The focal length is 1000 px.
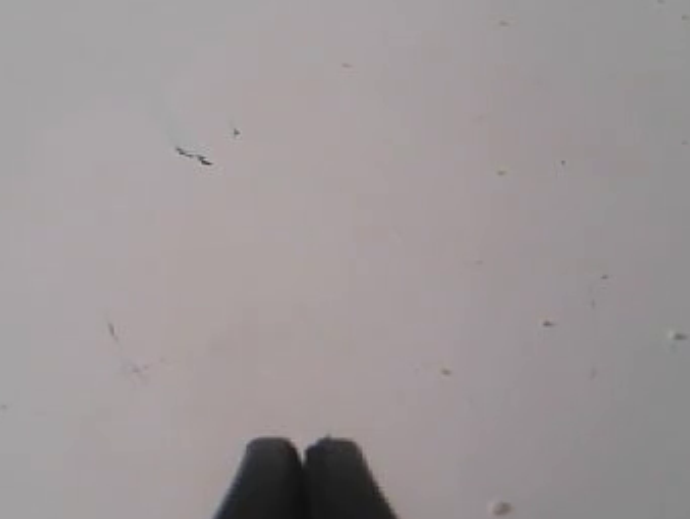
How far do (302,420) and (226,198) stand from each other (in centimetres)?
8.0

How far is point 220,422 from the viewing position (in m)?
0.255

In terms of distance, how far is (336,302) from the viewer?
0.278 m

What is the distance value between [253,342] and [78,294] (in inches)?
2.11

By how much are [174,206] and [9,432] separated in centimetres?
8.4

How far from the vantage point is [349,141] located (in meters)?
0.319

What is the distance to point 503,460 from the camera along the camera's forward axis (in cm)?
24.8

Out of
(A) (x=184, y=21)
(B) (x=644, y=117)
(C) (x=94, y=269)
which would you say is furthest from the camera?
(A) (x=184, y=21)

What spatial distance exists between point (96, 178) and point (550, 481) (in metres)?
0.162

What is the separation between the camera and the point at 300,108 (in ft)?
1.078

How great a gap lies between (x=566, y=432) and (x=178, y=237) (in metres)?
0.122

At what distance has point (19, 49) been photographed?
1.148 ft

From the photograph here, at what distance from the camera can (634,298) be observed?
279 mm

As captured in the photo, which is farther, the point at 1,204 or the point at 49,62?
the point at 49,62

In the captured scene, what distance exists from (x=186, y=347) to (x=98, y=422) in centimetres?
3.1

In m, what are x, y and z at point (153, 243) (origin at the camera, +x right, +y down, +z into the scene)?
(-0.056, -0.005, 0.292)

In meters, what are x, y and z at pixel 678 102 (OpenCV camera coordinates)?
(0.107, -0.050, 0.329)

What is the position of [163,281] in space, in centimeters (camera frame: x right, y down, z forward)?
(-5.2, 0.6, 28.3)

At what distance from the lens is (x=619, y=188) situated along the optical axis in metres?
0.305

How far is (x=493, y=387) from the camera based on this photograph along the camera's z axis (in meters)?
0.261

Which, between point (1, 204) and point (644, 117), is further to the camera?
point (644, 117)

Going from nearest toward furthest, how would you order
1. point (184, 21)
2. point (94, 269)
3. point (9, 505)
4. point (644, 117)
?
point (9, 505), point (94, 269), point (644, 117), point (184, 21)

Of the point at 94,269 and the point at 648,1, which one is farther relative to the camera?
the point at 648,1
